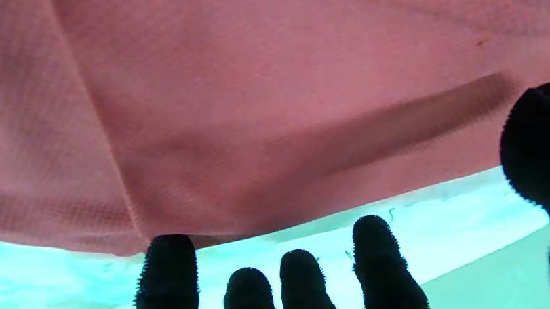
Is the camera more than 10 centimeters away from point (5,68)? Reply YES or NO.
NO.
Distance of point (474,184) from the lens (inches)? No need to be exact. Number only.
7
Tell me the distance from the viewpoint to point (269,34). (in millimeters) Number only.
79
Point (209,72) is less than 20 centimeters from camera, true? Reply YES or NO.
YES.
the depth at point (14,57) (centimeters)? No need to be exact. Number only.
8
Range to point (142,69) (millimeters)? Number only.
81
